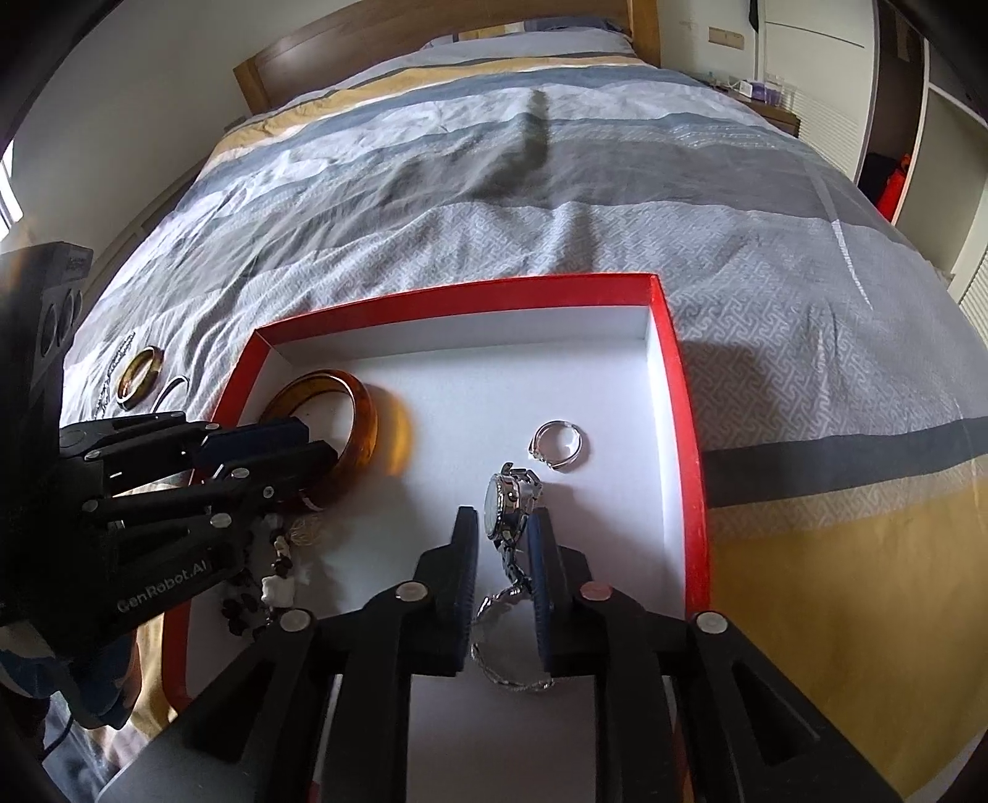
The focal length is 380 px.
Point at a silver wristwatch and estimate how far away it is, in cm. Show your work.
Location: (512, 489)
Edge pixels: (504, 570), (516, 468)
Apparent size = sqrt((516 - 504)^2 + (570 - 468)^2) = 103 px
Physical size ≈ 3.6 cm
Distance = focal length * physical size / apparent size = 380 * 3.6 / 103 = 13.3 cm
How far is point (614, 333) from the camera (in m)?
0.155
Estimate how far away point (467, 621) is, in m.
0.074
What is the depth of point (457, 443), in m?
0.157
